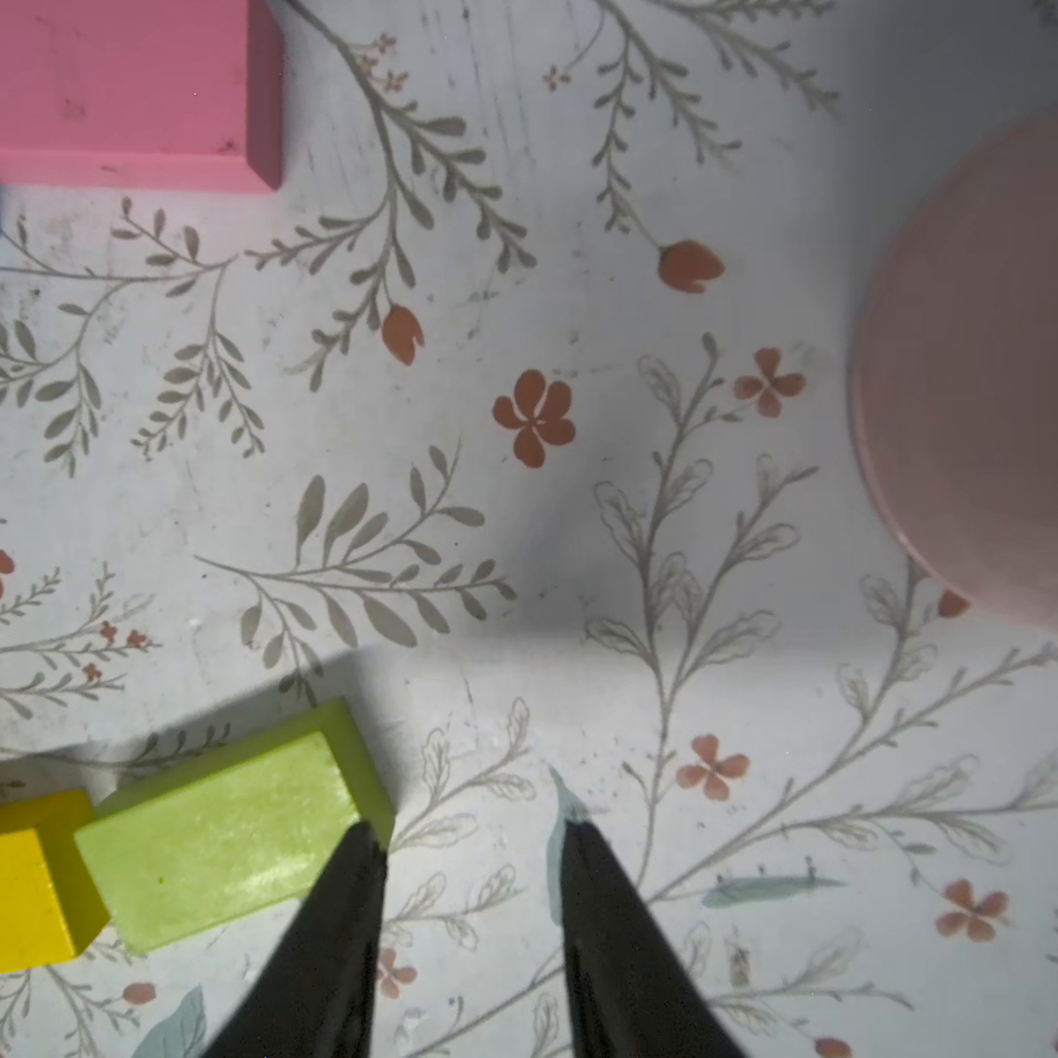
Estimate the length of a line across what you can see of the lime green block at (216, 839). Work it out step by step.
Real span ~ 6.3 cm
Edges: (98, 890), (376, 772)
Span in pixels = sqrt((376 - 98)**2 + (890 - 772)**2) = 302 px
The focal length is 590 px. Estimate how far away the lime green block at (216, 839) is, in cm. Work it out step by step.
Depth = focal length * real span / span in pixels = 590 * 6.3 / 302 = 12.3 cm
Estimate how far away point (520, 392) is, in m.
0.12
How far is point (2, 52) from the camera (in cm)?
10.5
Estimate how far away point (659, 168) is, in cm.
11.7
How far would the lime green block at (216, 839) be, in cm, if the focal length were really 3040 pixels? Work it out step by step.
Depth = focal length * real span / span in pixels = 3040 * 6.3 / 302 = 63.4 cm
